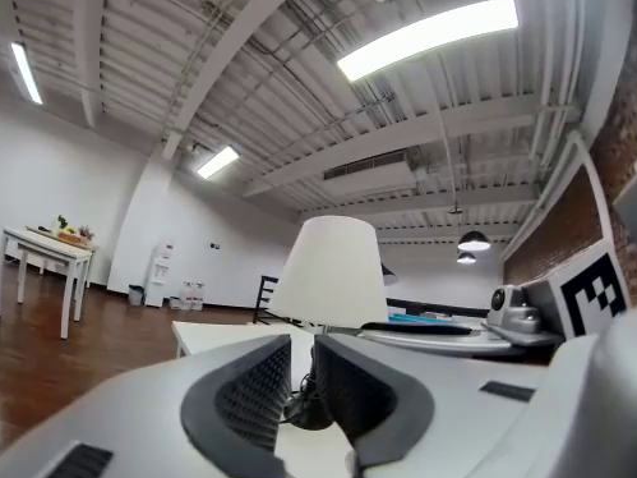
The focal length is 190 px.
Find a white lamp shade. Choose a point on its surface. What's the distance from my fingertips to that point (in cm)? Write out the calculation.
Where the fingertips would meet: at (310, 327), depth: about 11.0 cm
White lamp shade: at (329, 283), depth: about 25.2 cm
Ahead = object depth - fingertip depth = 25.2 - 11.0 = 14.2 cm
Right of the fingertips: about 3.6 cm
Down from the fingertips: about 0.6 cm
Straight-line distance = sqrt(ahead^2 + right^2 + down^2) = sqrt(14.2^2 + 3.6^2 + 0.6^2) = 14.7 cm
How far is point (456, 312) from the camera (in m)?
1.295
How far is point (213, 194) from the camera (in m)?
3.696
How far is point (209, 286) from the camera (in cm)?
364.6
